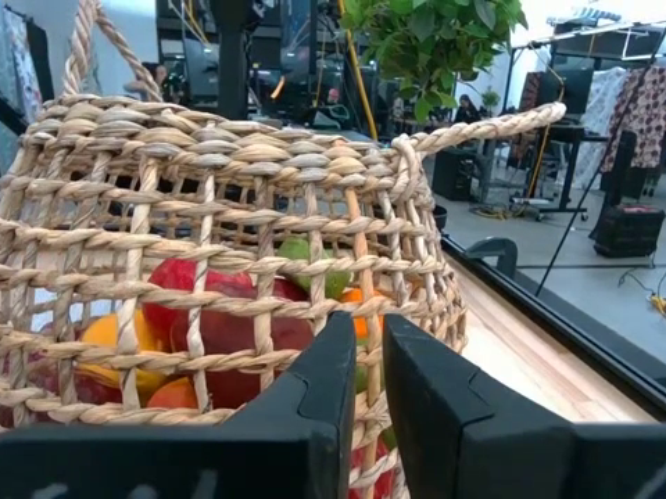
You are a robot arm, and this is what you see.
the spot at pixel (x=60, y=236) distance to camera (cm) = 17.9
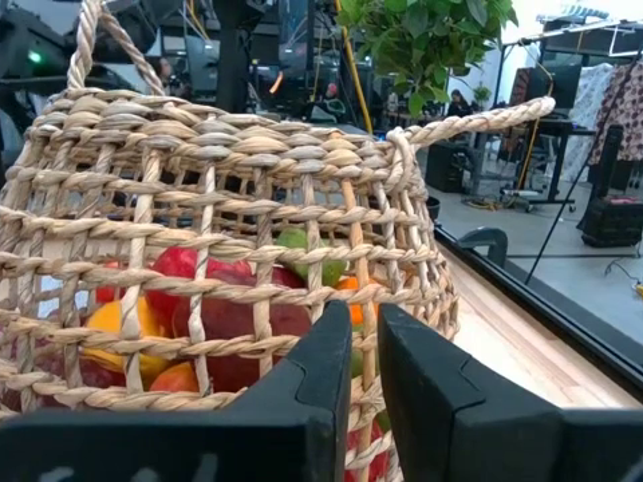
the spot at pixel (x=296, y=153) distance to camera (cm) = 20.8
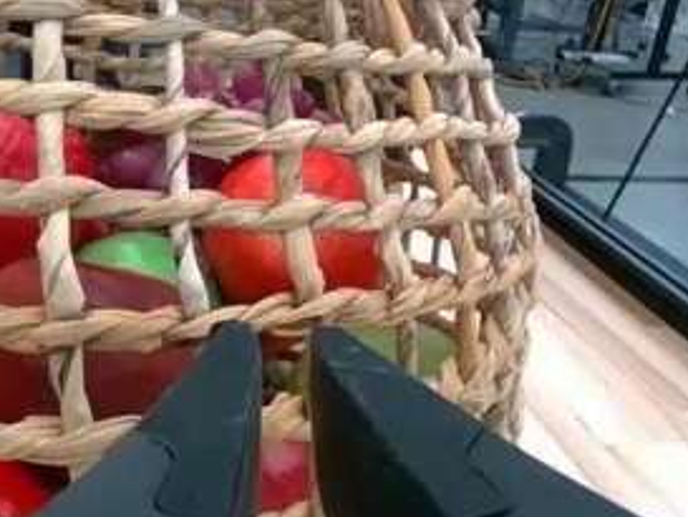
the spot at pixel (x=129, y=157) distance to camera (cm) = 15.6
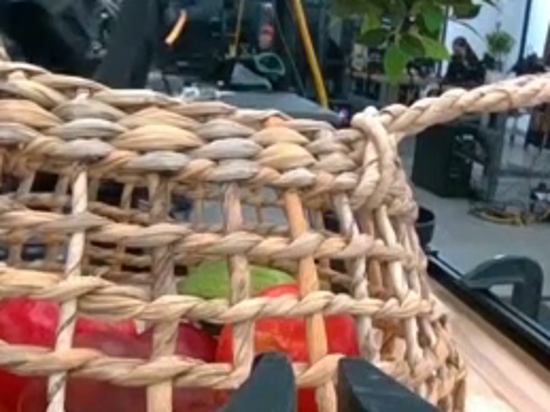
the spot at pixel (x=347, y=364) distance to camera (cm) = 10.1
